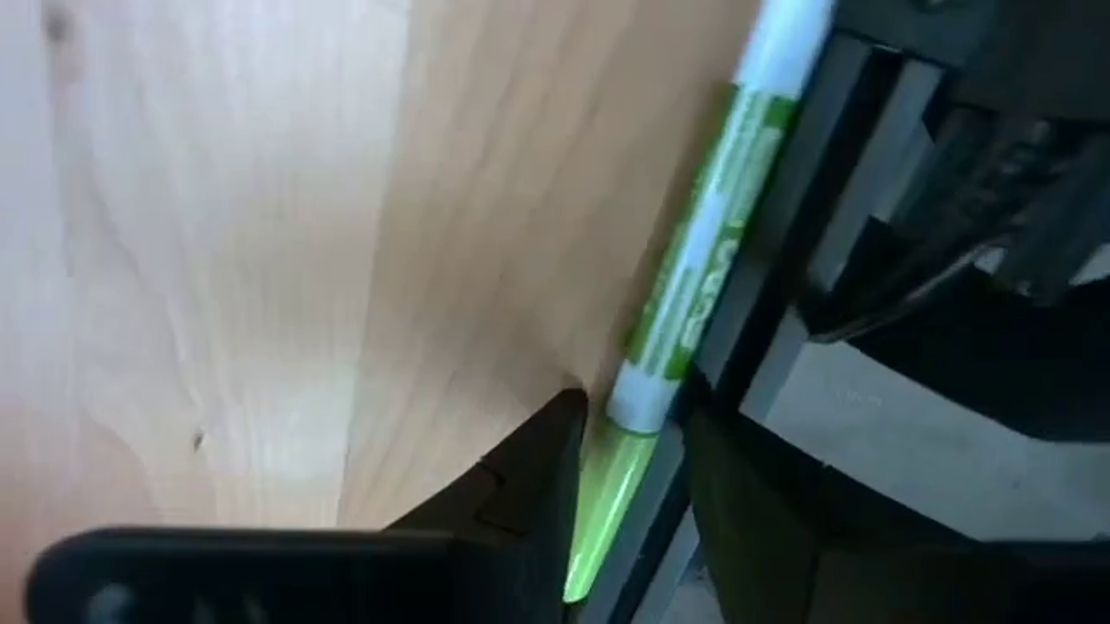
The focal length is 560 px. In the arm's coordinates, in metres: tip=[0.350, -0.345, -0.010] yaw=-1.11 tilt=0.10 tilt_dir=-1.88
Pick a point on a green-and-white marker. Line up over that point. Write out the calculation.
Green-and-white marker: at (760, 104)
Going straight down, the gripper lands at: (612, 415)
Offset right in the image ≈ 0.016 m
Offset up in the image ≈ 0.058 m
Image right, in the arm's axes = (cos(yaw), sin(yaw)) = (cos(-1.11), sin(-1.11)) = (0.445, -0.896)
Image up, in the arm's axes = (-sin(yaw), cos(yaw)) = (0.896, 0.445)
Move = offset right · image right + offset up · image up = 0.016 · (0.445, -0.896) + 0.058 · (0.896, 0.445) = (0.059, 0.011) m
Goal = tip + move = (0.350, -0.345) + (0.059, 0.011) = (0.409, -0.334) m
Length of the move = √(0.059² + 0.011²) = 0.060 m
Lined up to begin with (within 0.02 m)? 0.060 ≥ 0.02, so no
